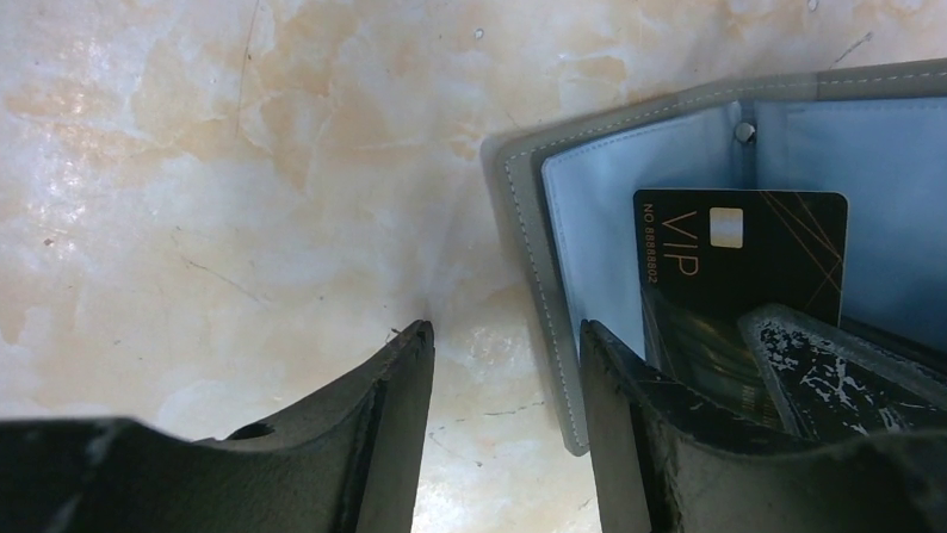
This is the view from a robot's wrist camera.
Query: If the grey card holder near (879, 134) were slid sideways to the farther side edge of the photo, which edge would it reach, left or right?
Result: left
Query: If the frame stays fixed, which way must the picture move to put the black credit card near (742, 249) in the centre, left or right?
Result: left
